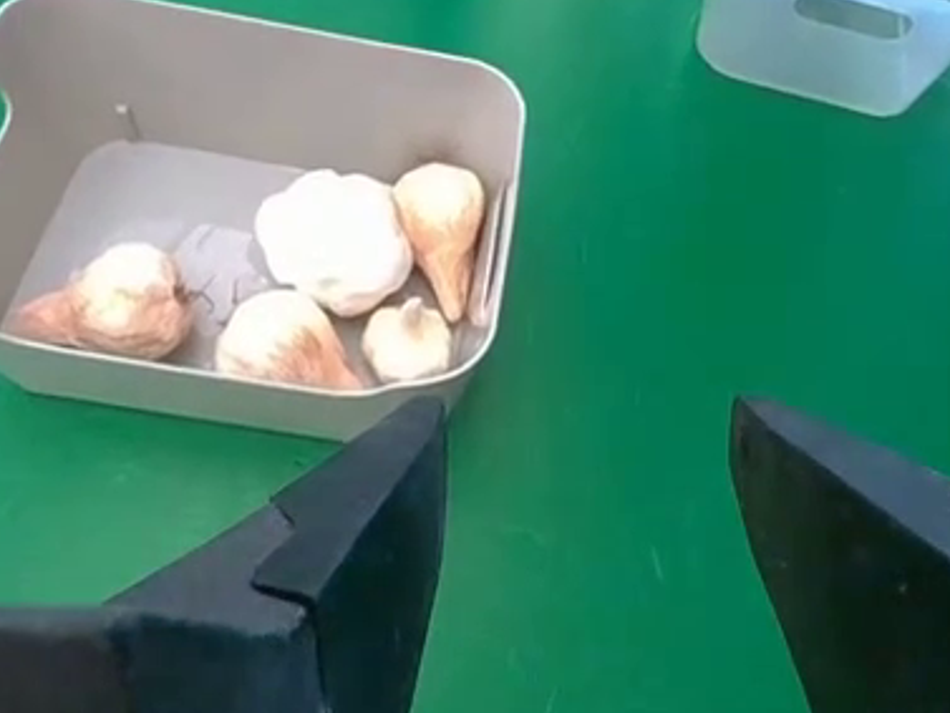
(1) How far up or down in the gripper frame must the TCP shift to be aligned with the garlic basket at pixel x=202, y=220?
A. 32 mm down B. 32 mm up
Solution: A
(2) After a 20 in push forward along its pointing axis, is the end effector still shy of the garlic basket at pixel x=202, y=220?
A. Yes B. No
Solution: B
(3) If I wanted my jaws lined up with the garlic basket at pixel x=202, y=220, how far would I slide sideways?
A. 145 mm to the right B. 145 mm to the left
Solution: B
